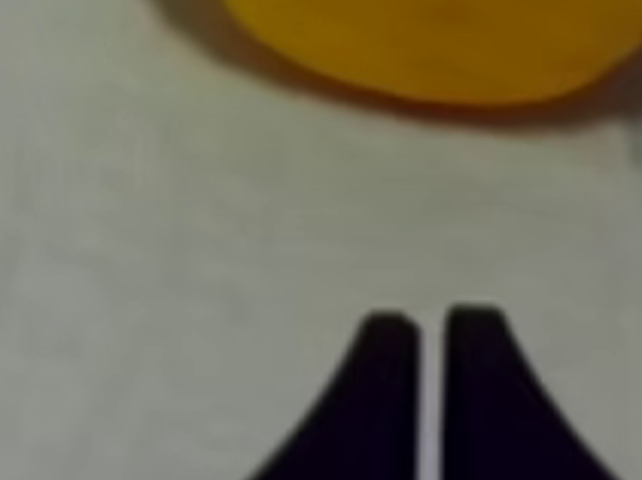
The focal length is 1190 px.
How far off is the point at 263,138 from the point at 138,451? Measure in metres. Format: JSON
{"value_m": 0.100}
How far off is the point at 369,1 from the point at 65,399? Measure in metres. Format: JSON
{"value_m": 0.127}
How far off is the point at 588,183 from the point at 585,44? Measure in metres. Format: JSON
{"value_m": 0.044}
Camera-to-point at 588,183 range? Measure in metres. Format: JSON
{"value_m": 0.338}
What depth does the camera see the point at 585,44 at? Measure in metres. Format: JSON
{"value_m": 0.317}
Of the two, the point at 214,448 and the point at 263,138, which one is farther back? Format: JSON
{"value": "point at 263,138"}
What depth does the camera see the point at 369,1 at? Measure in metres. Format: JSON
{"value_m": 0.304}
